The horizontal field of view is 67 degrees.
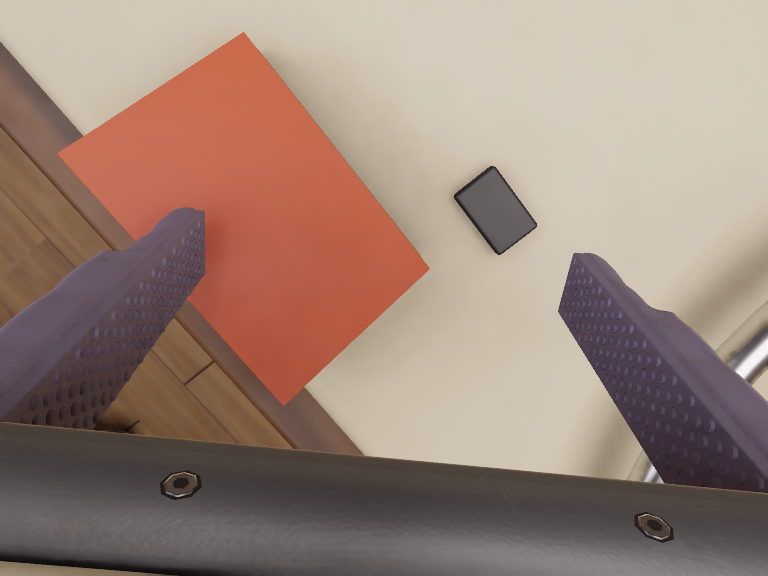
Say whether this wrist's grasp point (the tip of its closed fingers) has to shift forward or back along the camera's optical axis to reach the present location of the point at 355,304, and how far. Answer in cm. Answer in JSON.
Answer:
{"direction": "forward", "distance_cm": 4.7}

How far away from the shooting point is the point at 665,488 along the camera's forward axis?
3.14 inches

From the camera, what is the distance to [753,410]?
122 millimetres

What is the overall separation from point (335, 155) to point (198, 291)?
8.3 centimetres

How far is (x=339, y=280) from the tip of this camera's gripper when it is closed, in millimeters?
50

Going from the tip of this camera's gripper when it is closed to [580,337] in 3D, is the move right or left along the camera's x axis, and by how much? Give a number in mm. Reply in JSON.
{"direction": "right", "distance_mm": 63}

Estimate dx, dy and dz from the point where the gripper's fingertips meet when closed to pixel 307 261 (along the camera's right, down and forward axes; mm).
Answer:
(-34, -2, 41)

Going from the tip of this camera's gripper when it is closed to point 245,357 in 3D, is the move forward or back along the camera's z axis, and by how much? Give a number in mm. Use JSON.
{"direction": "forward", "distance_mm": 29}

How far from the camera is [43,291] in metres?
1.091

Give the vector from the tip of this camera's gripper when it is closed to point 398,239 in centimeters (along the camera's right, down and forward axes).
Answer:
(0.5, -1.3, 5.7)

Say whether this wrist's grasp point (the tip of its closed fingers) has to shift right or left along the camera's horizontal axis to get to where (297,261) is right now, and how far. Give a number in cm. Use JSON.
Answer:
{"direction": "left", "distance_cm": 3.8}

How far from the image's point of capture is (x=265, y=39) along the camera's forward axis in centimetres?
28.6

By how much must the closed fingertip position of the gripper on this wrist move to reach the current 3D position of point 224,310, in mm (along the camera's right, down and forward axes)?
(-66, 18, 27)

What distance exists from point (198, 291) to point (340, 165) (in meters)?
0.082

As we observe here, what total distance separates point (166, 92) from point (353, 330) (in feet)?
0.405

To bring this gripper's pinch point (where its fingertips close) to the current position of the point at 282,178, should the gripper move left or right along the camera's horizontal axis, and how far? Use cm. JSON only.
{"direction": "left", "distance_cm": 4.5}

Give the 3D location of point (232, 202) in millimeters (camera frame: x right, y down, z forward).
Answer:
(-62, -35, 239)

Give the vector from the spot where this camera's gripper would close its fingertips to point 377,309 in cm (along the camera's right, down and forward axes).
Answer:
(-0.4, 1.9, 5.1)

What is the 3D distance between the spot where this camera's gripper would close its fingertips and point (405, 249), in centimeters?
5.9

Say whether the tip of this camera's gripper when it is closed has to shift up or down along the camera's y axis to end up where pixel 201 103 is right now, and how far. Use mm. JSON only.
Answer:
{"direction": "up", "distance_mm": 66}
